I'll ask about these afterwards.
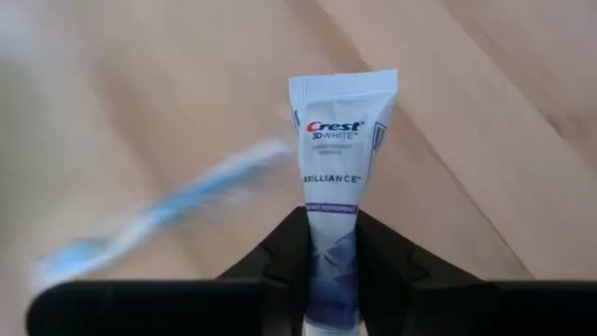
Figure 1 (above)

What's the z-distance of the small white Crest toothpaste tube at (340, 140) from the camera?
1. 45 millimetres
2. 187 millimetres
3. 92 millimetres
3.

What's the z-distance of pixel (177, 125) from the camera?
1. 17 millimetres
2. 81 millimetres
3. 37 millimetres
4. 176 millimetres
4.

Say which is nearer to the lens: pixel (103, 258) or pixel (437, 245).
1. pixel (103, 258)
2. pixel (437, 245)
2.

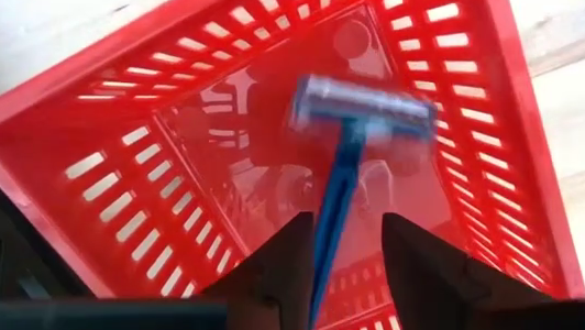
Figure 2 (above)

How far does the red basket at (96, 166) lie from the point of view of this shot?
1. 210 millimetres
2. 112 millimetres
2.

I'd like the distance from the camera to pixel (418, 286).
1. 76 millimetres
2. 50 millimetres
1.

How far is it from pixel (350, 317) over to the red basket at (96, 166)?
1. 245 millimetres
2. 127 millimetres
2.

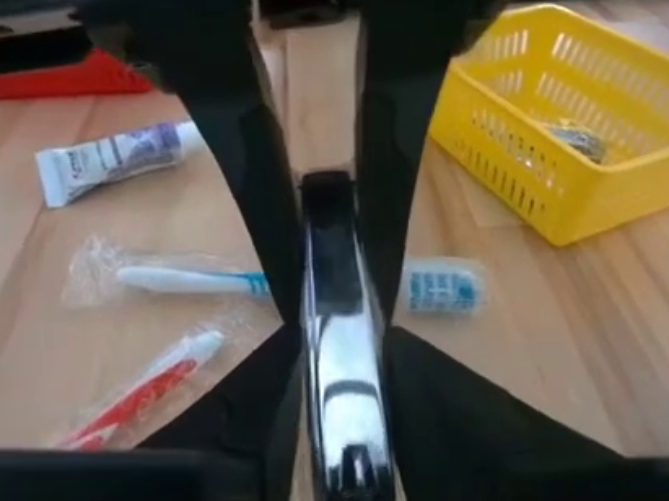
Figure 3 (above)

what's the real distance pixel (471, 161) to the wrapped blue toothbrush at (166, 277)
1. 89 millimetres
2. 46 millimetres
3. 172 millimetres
3.

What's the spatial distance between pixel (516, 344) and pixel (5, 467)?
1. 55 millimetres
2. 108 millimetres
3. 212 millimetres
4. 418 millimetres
3.

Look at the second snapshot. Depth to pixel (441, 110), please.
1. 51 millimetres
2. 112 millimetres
2.

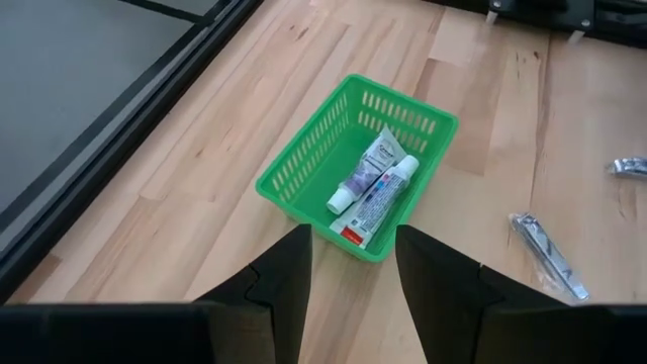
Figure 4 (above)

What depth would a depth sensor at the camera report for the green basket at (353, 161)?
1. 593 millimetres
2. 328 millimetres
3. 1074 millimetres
2.

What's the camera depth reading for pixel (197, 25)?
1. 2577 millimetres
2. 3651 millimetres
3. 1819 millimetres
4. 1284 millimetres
3.

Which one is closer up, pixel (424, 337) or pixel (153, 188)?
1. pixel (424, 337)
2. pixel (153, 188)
1.

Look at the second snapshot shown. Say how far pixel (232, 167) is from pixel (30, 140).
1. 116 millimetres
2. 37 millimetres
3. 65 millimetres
3.

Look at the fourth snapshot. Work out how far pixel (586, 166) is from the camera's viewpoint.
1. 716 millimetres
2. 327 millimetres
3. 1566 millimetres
2.

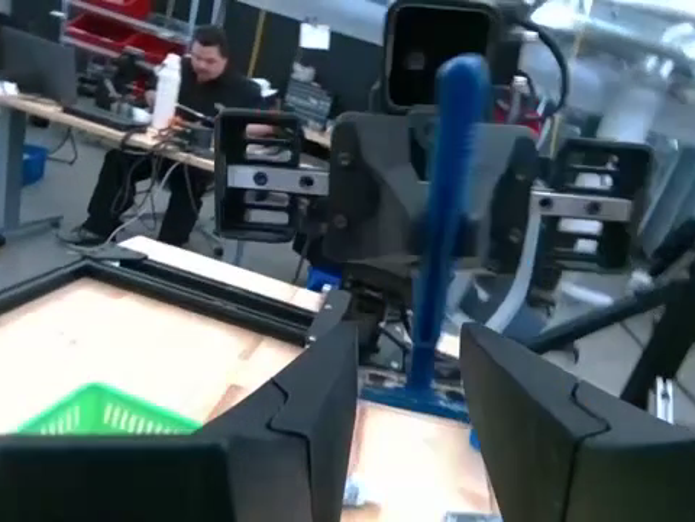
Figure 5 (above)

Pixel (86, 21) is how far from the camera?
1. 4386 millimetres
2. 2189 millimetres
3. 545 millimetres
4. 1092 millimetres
1.

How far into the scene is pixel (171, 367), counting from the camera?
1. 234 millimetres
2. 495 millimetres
2.

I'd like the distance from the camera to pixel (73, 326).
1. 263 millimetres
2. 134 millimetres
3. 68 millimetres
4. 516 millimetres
4.

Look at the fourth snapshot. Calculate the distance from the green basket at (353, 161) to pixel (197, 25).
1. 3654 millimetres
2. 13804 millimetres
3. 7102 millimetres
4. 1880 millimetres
4.

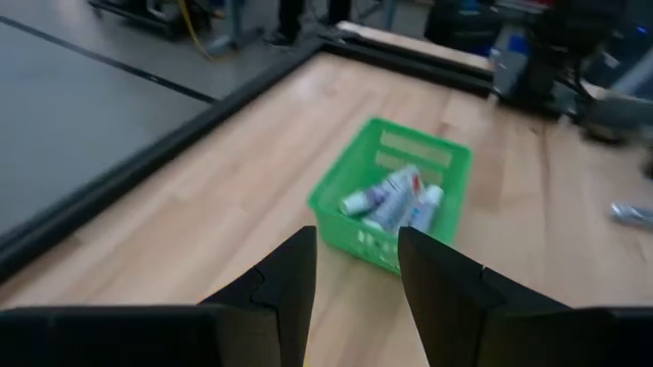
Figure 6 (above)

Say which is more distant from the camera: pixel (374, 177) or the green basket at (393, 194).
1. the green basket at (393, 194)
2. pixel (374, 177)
2.

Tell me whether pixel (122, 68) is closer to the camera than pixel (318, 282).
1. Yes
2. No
2.

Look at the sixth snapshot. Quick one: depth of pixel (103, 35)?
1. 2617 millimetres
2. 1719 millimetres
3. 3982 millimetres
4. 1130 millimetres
1.

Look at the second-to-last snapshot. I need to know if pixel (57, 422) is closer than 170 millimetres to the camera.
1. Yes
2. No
2.

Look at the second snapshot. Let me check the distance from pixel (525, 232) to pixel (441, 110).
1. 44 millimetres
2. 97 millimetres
1.

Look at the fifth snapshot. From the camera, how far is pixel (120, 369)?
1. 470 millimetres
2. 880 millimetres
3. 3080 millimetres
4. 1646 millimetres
1.

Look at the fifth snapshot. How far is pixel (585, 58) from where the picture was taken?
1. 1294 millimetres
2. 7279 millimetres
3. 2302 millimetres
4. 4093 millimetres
4.

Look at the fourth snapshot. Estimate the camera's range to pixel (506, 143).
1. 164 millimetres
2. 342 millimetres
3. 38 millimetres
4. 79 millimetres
2.

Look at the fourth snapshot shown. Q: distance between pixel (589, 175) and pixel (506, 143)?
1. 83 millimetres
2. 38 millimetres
1.

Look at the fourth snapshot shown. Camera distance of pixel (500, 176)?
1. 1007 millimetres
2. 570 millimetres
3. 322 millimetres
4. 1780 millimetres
3.

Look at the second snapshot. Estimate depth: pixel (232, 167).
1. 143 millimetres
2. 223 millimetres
1.

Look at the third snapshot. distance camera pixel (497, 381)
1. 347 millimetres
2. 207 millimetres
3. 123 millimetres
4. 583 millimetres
2.

